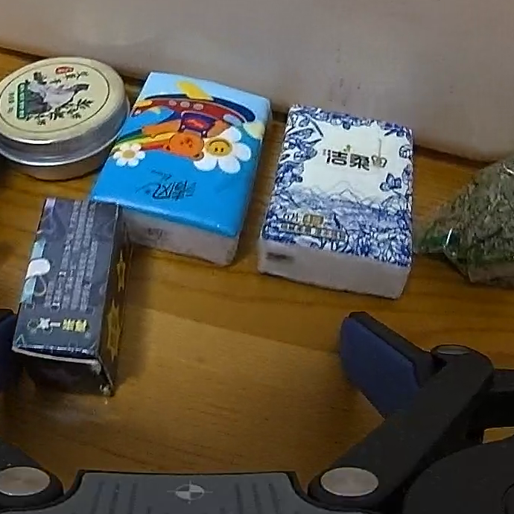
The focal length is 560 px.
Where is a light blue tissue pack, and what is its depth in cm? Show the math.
Pixel: (185, 159)
Edge pixels: (115, 146), (252, 184)
Span in the image = √((252 - 115)² + (184 - 146)²) = 142 px
True span ≈ 4.6 cm
Distance = focal length × true span / span in the image = 560 × 4.6 / 142 = 18.1 cm
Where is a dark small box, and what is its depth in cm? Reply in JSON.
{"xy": [74, 293], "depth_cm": 14.2}
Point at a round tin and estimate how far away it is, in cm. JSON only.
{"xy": [55, 115], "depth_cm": 19.2}
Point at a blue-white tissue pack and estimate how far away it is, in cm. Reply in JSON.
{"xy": [342, 188], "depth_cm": 17.0}
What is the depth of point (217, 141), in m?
0.183
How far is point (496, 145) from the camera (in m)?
0.191
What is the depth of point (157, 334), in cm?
16.0
